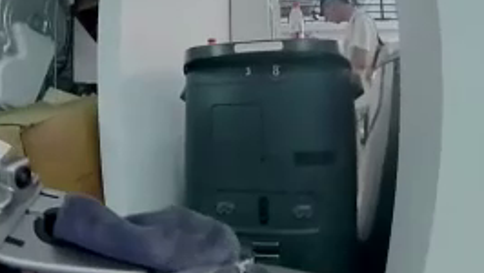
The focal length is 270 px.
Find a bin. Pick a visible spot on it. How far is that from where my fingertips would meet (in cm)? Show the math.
Where the fingertips would meet: pixel (221, 259), depth: about 10.7 cm
Bin: pixel (277, 150), depth: about 74.5 cm
Ahead = object depth - fingertip depth = 74.5 - 10.7 = 63.8 cm
Right of the fingertips: about 11.4 cm
Down from the fingertips: about 0.0 cm
Total distance = sqrt(ahead^2 + right^2 + down^2) = sqrt(63.8^2 + 11.4^2 + 0.0^2) = 64.8 cm
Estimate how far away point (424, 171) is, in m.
0.436
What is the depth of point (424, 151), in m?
0.441
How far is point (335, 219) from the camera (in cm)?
74.9
